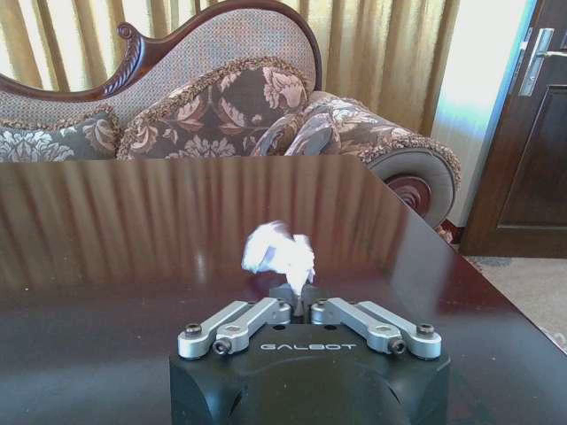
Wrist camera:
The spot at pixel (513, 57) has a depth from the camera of 137.3 centimeters.
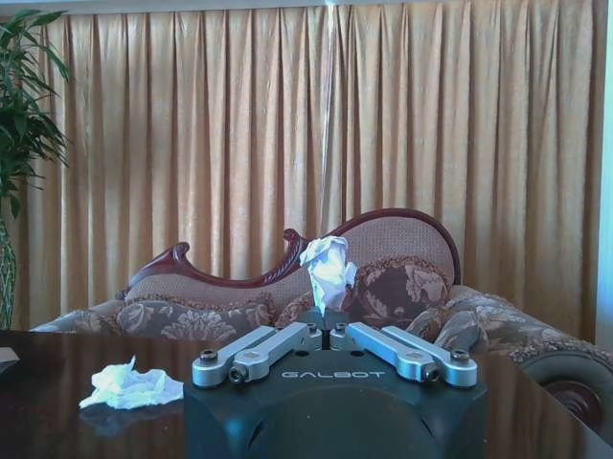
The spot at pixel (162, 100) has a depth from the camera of 245.4 centimeters.
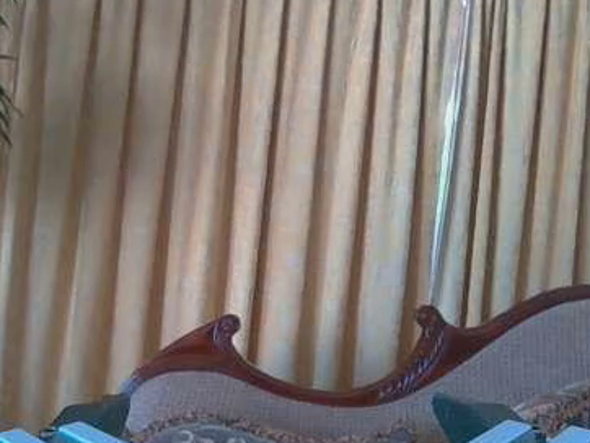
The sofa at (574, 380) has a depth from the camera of 174.2 centimeters.
